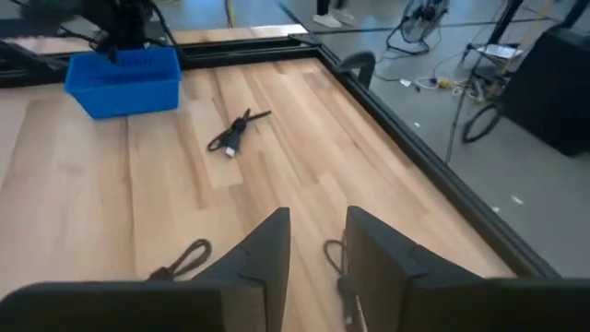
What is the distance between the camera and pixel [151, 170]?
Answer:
39.1cm
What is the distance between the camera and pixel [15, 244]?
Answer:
30.3cm
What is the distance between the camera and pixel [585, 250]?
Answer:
140.3cm
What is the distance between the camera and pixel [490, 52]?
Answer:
259.0cm
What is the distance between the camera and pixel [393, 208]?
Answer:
38.6cm
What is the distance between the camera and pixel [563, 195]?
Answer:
164.3cm
